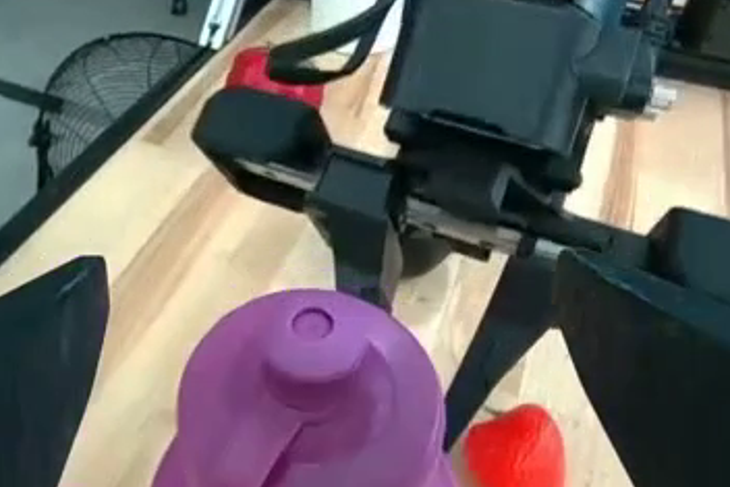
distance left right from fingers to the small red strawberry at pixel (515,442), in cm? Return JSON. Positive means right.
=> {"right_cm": 8.1}
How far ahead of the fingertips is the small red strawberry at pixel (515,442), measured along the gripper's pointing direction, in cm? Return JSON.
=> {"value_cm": 11.4}
